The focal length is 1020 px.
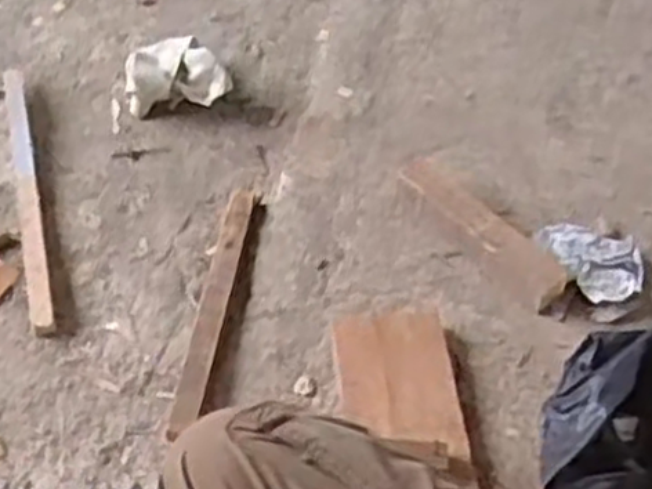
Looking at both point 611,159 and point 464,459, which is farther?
point 611,159

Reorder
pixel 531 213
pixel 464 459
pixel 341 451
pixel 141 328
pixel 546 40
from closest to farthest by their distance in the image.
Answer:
pixel 341 451, pixel 464 459, pixel 141 328, pixel 531 213, pixel 546 40

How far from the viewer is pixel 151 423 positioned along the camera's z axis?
1.05 meters

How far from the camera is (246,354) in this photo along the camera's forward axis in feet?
3.60

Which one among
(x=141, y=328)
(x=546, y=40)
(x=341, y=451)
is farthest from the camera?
(x=546, y=40)

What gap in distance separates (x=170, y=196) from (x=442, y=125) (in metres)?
0.36

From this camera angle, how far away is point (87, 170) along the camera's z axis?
4.236ft

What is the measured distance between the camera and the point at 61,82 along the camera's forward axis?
55.02 inches

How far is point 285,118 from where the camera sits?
136.4cm

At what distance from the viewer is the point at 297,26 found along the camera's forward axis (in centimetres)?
150.1

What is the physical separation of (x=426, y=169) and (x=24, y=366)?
0.54m

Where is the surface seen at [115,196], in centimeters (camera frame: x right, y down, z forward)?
(-26.1, -5.8, 126.2)

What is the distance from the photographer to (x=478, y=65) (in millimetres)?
1423

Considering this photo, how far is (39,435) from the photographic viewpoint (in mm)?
1038

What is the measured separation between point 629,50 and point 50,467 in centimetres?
96.5

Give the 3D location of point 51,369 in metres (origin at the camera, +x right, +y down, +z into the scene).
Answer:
(-0.299, 0.136, 1.098)

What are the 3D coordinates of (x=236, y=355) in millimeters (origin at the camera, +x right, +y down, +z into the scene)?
(-96, 120, 1094)

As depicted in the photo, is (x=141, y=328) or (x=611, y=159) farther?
(x=611, y=159)

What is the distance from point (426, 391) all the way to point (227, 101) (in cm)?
52.7

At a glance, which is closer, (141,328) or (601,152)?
(141,328)

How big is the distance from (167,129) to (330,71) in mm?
243

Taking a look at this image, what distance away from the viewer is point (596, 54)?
1.44 meters

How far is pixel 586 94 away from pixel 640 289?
34.1 cm
